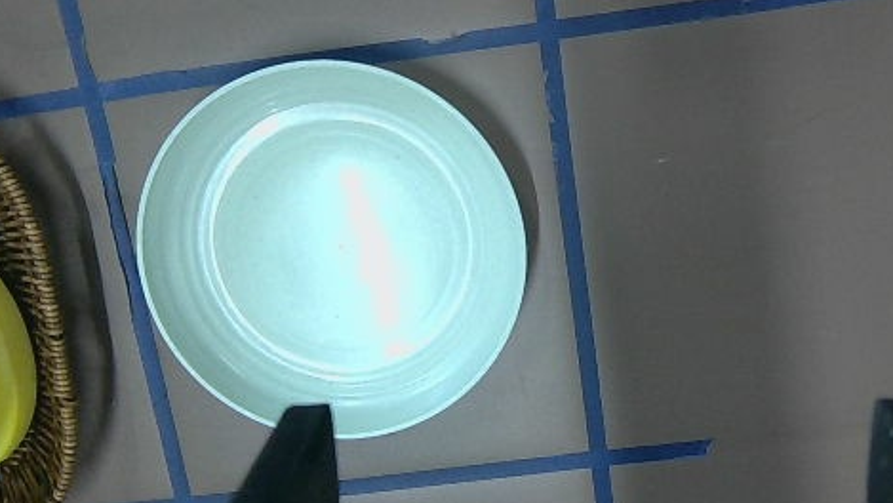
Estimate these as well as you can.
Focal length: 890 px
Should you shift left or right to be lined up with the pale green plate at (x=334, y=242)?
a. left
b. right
a.
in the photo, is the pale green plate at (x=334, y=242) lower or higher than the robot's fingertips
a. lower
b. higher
b.
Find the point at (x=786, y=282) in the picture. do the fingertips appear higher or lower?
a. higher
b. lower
b.
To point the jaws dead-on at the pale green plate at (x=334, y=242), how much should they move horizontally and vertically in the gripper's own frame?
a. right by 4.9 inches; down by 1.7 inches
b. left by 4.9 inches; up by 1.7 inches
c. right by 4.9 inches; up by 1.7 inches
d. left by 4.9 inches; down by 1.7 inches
d.
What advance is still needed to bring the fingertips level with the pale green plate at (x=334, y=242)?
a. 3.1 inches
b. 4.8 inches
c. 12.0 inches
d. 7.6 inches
c.
